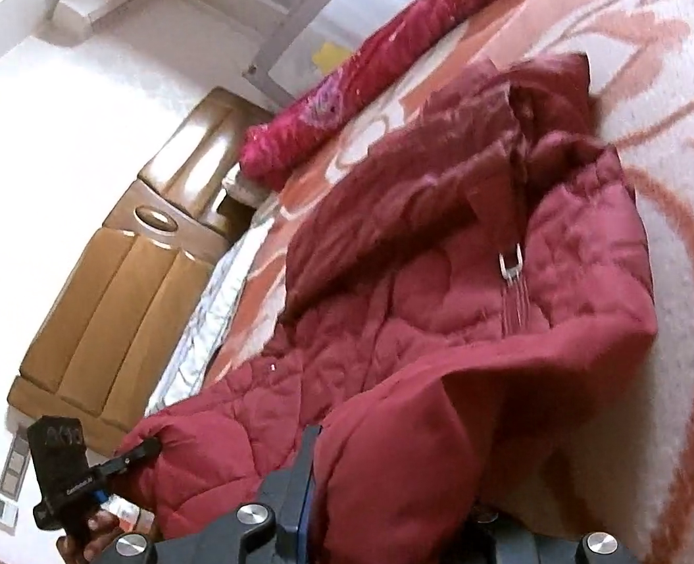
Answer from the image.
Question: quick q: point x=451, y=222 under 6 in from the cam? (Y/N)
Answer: N

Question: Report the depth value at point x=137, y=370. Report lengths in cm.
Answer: 121.7 cm

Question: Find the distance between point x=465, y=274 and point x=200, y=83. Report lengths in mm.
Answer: 2084 mm

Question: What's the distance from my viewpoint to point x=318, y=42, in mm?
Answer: 1654 mm

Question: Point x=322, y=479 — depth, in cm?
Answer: 8.9 cm

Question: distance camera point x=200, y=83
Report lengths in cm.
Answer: 186.2 cm

